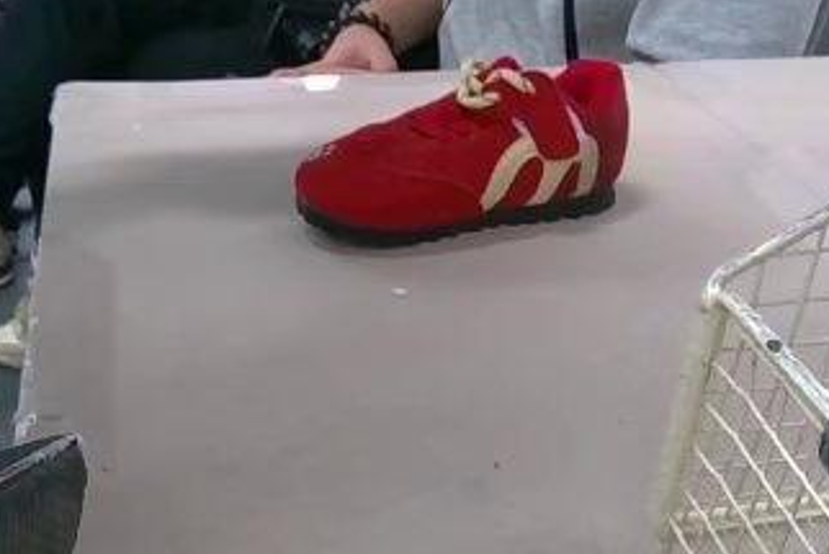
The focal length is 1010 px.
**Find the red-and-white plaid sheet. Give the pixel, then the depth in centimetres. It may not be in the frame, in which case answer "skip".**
skip

